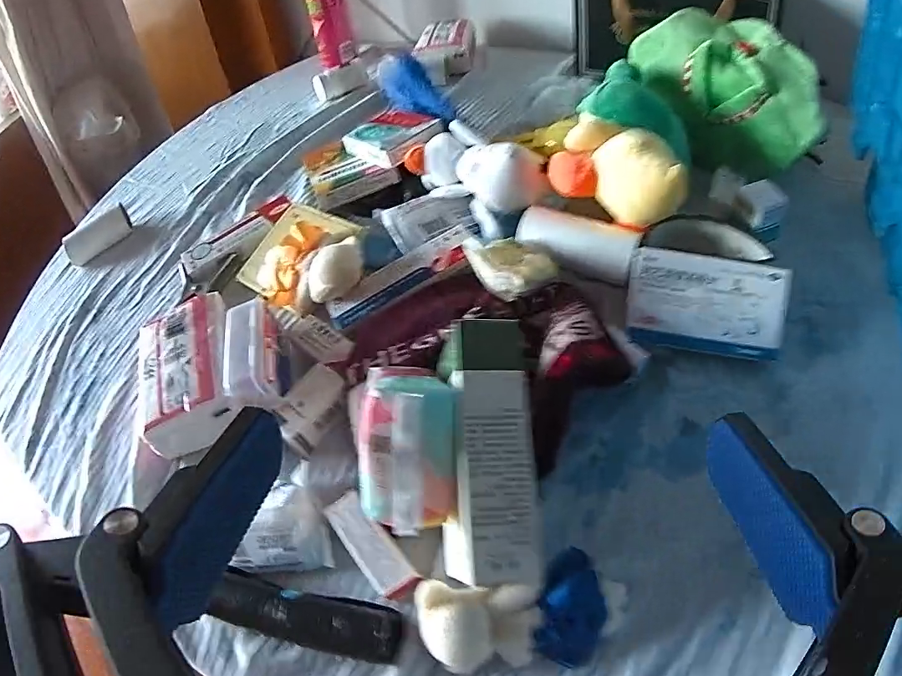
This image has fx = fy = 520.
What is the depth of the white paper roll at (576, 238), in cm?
43.0
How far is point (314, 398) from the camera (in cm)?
33.4
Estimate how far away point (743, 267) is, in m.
0.348
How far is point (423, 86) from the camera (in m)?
0.577
